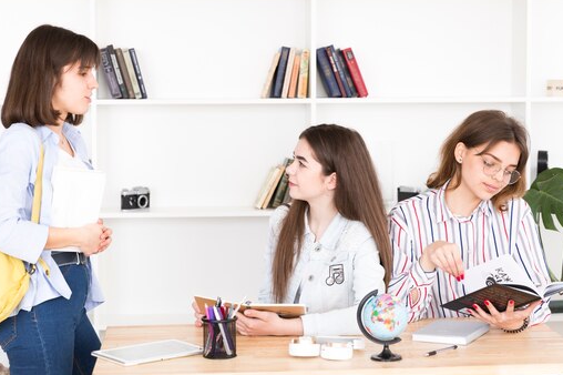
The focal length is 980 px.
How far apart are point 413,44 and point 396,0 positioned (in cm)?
22

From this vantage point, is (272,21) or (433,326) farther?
(272,21)

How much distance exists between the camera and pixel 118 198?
437 centimetres

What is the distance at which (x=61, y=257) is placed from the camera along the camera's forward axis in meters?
2.47

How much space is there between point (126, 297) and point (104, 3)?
4.31 ft

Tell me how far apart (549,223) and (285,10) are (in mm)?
1467

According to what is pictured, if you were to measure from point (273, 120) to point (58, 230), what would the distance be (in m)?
2.08

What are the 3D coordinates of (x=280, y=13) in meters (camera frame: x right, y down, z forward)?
(0.00, -0.77, 4.33)

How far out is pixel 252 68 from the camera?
4.35 metres

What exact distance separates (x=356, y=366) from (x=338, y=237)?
633 millimetres

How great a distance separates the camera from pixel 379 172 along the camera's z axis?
4.38 metres

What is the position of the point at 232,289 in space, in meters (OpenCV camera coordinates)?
(-0.22, 0.46, 4.43)

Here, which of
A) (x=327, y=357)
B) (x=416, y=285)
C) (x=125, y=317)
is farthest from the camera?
(x=125, y=317)

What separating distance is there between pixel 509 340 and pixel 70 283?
3.65 ft

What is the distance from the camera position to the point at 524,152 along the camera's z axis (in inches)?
114

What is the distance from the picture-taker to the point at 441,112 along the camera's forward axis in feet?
14.6

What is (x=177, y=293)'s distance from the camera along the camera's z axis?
442 centimetres

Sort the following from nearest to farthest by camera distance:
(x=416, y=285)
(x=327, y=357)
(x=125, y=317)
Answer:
(x=327, y=357), (x=416, y=285), (x=125, y=317)

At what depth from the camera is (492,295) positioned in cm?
243

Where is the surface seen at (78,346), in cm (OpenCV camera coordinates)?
(-55, 43, 266)

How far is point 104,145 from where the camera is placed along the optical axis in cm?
433

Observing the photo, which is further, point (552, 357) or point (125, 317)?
point (125, 317)

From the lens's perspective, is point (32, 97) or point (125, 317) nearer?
point (32, 97)
